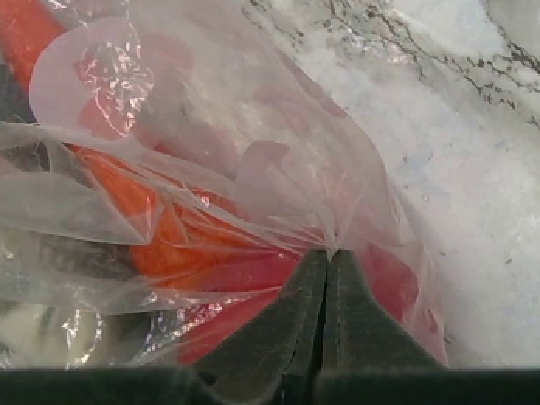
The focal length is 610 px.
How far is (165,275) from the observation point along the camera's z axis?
208 millimetres

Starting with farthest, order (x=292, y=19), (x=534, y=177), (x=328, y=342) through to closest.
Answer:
(x=292, y=19) → (x=534, y=177) → (x=328, y=342)

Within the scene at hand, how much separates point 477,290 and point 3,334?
0.174 m

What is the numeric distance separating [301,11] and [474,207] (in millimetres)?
97

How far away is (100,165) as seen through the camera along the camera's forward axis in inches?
8.50

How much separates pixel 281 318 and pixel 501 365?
148 millimetres

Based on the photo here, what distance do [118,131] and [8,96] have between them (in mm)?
48

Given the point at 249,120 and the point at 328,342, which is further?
the point at 249,120

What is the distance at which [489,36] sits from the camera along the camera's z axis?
0.211 metres

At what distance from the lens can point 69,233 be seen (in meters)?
0.219

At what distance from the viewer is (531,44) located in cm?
20.7

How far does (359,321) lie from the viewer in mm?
97

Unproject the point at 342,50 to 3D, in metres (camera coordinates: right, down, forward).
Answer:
(0.027, -0.057, 0.225)

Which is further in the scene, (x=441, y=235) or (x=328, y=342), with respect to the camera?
(x=441, y=235)

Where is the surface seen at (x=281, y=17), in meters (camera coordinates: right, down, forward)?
(0.005, -0.070, 0.230)

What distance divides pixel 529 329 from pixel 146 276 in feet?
0.448

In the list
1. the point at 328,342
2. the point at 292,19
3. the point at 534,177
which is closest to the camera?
the point at 328,342

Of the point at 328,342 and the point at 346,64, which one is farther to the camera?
the point at 346,64

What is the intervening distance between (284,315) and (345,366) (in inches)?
0.93

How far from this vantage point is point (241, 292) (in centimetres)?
19.7

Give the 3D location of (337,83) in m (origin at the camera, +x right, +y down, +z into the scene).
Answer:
(0.025, -0.045, 0.226)

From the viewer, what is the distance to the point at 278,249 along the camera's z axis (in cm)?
19.0

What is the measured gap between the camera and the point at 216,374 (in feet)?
0.259
